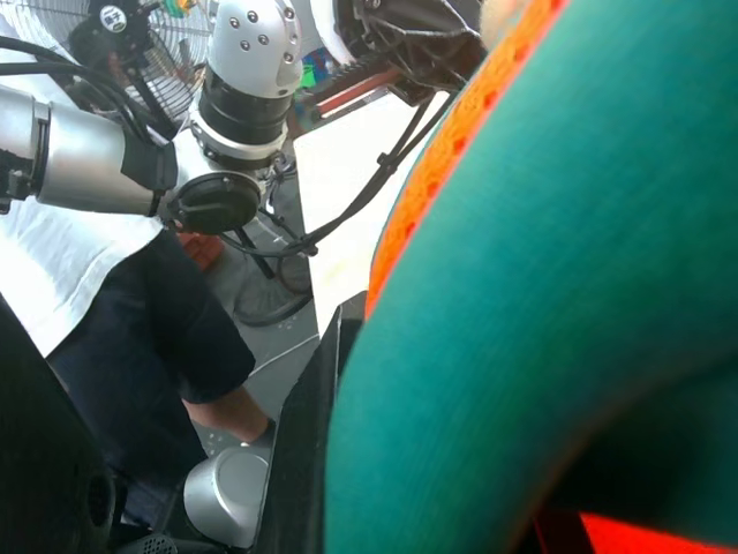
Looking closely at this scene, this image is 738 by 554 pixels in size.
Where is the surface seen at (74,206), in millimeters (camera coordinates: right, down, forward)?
(-182, -45, 285)

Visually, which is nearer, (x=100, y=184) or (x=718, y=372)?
(x=718, y=372)

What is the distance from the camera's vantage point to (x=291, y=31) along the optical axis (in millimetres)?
235

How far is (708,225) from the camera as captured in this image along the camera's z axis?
48 millimetres

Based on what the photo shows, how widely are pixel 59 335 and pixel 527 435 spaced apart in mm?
640

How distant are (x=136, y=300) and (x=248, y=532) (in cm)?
39.9

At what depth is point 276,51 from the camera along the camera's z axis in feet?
0.789

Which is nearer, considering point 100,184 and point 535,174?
point 535,174

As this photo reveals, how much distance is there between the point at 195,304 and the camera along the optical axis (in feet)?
2.492

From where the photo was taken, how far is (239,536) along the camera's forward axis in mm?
372

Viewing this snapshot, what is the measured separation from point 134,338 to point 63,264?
5.27 inches

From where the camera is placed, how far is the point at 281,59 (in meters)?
0.244

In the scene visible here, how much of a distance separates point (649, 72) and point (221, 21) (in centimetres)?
23.9

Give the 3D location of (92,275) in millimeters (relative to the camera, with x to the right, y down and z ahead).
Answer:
(-346, -2, 578)

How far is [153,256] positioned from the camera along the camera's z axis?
68.4 cm

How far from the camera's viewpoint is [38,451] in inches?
8.19

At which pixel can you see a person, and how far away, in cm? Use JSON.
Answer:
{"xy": [68, 254], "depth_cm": 56.6}
